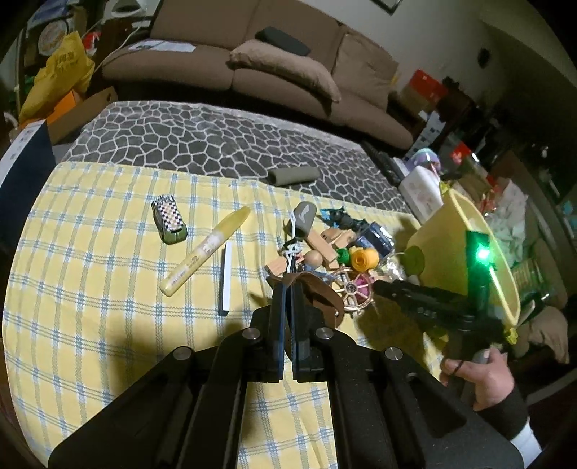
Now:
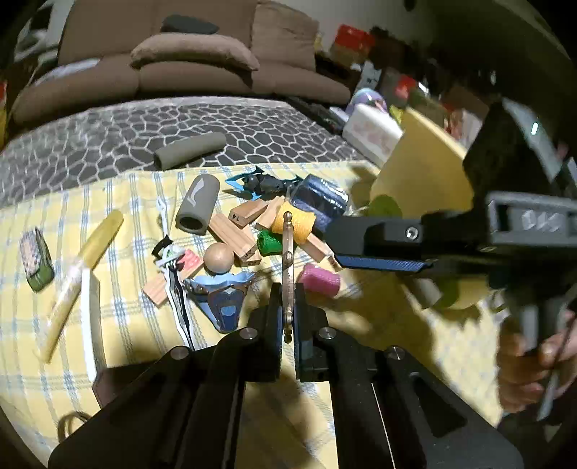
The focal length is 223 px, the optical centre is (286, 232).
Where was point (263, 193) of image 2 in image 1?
[340, 225]
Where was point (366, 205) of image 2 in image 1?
[403, 250]
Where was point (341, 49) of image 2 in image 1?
[413, 93]
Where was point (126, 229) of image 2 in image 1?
[250, 222]
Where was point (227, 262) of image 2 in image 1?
[319, 262]
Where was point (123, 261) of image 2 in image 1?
[247, 243]
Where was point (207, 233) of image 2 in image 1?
[303, 241]
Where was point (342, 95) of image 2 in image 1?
[404, 140]
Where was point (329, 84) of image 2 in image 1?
[396, 128]
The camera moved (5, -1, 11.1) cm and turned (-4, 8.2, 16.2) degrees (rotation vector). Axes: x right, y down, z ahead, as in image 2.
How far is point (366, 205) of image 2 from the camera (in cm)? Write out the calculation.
Same point in image 1: (403, 250)
Lens distortion: too large to triangulate
Depth by eye ≈ 30.9 cm
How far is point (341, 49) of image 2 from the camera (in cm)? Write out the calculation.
Same point in image 1: (413, 93)
Lens distortion: too large to triangulate
Depth by eye ≈ 154.4 cm
